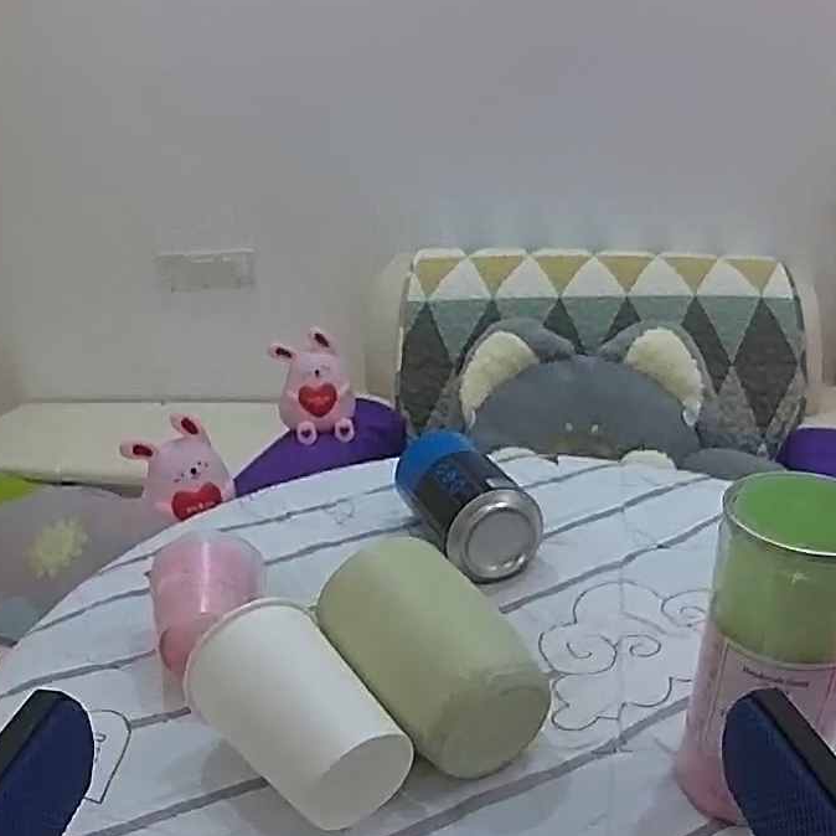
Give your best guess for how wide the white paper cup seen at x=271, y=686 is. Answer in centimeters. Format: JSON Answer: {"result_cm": 5.8}
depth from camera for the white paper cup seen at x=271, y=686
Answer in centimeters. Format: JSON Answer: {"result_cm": 29.8}
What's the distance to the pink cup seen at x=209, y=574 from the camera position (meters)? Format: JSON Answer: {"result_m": 0.391}
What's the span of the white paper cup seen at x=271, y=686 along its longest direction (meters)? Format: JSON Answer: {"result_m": 0.104}
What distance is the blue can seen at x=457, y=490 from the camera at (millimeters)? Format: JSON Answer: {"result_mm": 465}
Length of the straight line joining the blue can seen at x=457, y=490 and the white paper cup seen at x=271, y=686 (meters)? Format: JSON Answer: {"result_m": 0.203}
